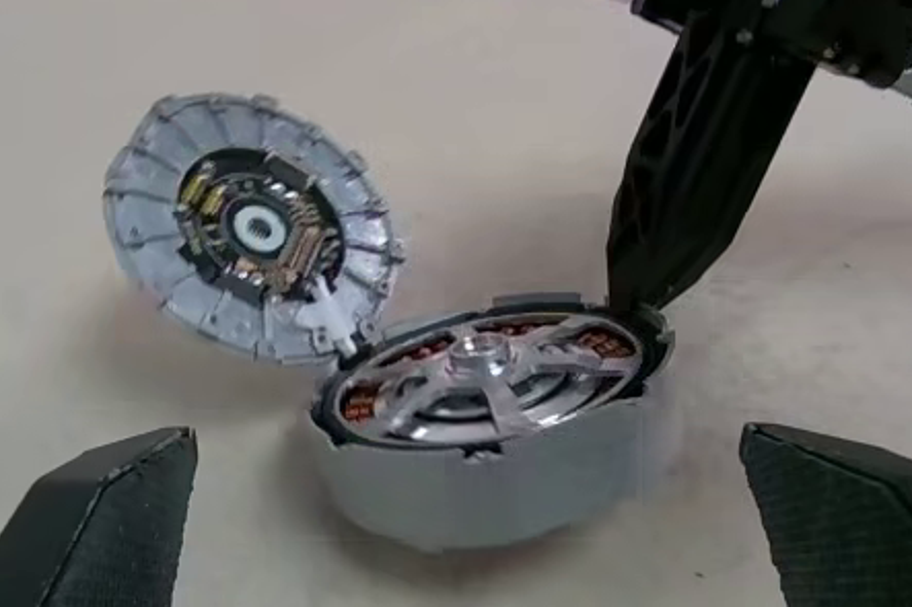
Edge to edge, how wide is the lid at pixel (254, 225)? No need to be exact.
Approximately 8 cm.
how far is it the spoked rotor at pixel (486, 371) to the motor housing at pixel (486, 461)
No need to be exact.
Around 3 cm.
